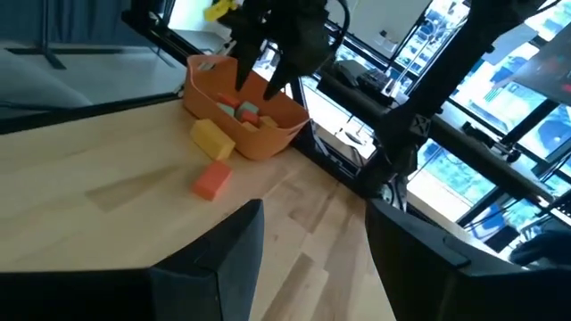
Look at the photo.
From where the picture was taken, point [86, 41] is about one thousand nine hundred forty-seven millimetres away.
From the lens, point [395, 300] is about eighty-three millimetres away.
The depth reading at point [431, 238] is seventy-three millimetres.
